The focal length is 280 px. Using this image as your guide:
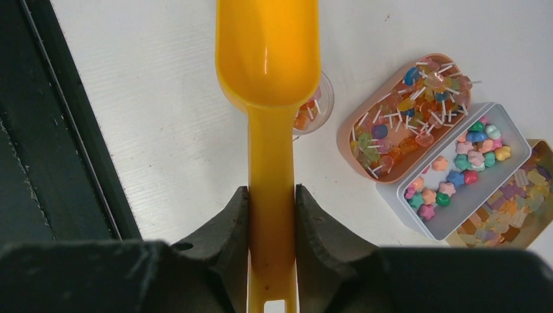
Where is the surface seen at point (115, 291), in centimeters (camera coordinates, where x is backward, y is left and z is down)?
(-3.1, 1.8, 1.5)

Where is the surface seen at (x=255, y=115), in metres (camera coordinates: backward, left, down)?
(-0.129, 0.010, -0.020)

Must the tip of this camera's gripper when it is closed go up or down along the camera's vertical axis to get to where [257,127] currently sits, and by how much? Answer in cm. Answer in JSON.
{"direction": "up", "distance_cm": 3.2}

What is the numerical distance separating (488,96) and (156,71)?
488 millimetres

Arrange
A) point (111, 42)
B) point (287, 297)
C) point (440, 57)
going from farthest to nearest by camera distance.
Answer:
point (440, 57) > point (111, 42) > point (287, 297)

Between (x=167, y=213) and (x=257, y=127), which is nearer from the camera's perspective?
(x=257, y=127)

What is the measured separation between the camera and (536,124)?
452mm

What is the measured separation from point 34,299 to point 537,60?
62.4cm

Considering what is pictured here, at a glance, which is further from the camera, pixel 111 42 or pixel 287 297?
pixel 111 42

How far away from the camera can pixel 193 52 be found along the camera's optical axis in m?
0.356

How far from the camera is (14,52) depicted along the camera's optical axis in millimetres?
325

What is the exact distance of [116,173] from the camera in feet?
1.170

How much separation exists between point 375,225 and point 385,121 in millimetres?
155

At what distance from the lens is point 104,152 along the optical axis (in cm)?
35.2

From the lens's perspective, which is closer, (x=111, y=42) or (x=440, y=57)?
(x=111, y=42)

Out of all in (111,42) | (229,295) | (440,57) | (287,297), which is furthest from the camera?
(440,57)

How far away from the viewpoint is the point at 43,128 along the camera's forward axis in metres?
0.339

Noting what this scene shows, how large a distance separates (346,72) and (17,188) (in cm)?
44.4

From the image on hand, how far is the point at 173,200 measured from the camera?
36.9cm

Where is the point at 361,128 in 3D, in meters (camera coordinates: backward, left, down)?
(-0.370, -0.112, -0.040)

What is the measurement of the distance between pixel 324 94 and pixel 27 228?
1.359ft

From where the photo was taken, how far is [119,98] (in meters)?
0.347

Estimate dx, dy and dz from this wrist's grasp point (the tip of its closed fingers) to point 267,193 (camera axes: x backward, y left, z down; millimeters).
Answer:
(23, 3, -2)

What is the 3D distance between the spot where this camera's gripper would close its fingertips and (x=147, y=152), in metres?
0.267

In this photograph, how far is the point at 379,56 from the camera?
39.8 cm

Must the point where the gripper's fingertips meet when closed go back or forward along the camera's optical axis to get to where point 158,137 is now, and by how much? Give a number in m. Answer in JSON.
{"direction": "forward", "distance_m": 0.209}

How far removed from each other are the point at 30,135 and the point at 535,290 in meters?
0.449
